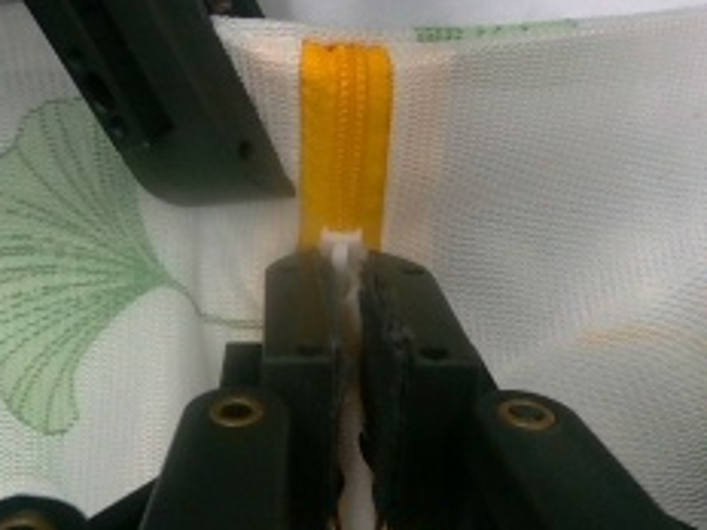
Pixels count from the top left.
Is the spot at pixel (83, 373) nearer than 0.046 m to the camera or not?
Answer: No.
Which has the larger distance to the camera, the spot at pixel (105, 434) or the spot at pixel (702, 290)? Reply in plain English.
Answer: The spot at pixel (702, 290) is the farther one.
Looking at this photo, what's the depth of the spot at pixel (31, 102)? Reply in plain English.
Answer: Maybe 0.103 m.
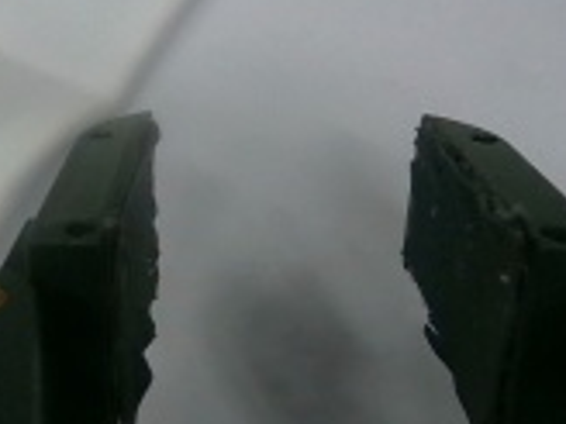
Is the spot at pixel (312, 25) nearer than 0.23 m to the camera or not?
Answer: Yes.
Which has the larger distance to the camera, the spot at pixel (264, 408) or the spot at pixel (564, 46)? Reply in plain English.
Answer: The spot at pixel (564, 46) is the farther one.
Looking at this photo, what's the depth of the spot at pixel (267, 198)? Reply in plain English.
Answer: Maybe 0.137 m.
